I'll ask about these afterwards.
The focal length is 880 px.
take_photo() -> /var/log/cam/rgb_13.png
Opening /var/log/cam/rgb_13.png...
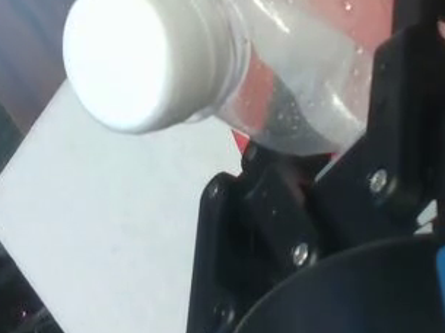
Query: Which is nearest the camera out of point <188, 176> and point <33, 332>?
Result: That would be point <188, 176>.
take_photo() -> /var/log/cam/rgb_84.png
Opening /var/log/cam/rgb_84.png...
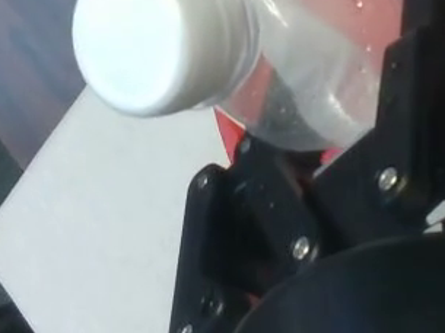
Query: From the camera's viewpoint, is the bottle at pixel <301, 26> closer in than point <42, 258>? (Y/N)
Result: Y
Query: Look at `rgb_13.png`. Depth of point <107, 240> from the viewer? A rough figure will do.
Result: Depth: 577 mm.
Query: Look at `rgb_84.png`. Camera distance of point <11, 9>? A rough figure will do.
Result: 629 mm, roughly.
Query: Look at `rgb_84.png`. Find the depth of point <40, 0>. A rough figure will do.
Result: Depth: 612 mm.
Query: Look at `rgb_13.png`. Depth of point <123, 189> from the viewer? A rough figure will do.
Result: Close to 563 mm.
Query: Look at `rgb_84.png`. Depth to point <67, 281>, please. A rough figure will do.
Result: About 596 mm.
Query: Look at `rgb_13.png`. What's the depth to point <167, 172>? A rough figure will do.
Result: Somewhere near 541 mm.
